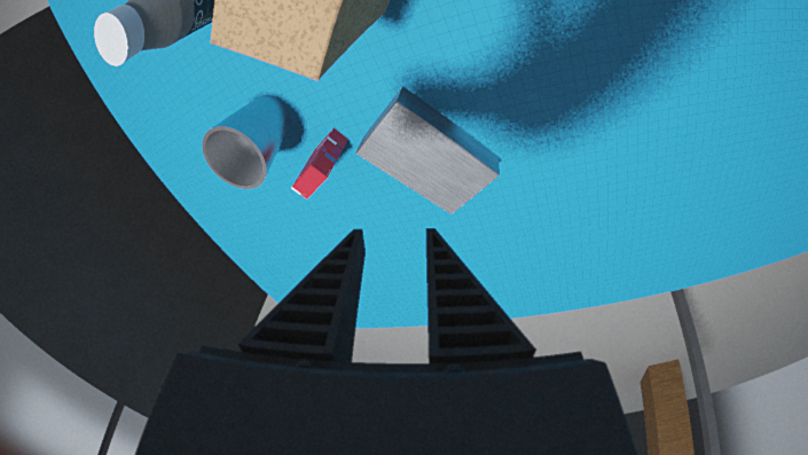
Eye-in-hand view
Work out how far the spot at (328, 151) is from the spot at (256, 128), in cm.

6.0 cm.

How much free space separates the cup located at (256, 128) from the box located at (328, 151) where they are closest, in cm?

2.3 cm.

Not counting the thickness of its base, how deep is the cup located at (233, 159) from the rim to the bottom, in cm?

5.7 cm.

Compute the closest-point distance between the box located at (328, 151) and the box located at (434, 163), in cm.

1.4 cm.

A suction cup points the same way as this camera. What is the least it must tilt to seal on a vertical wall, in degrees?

42°.

